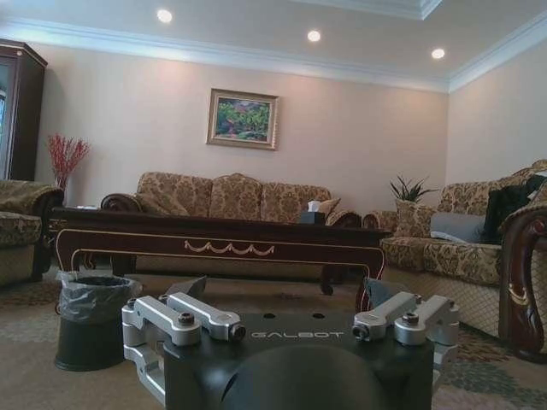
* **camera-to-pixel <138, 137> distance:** 3.70 m
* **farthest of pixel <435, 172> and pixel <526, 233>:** pixel <435, 172>
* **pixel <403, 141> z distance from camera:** 4.09 m
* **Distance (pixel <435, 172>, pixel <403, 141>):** 0.55 m
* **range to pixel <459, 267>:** 1.73 m
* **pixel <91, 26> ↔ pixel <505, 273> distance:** 4.33 m
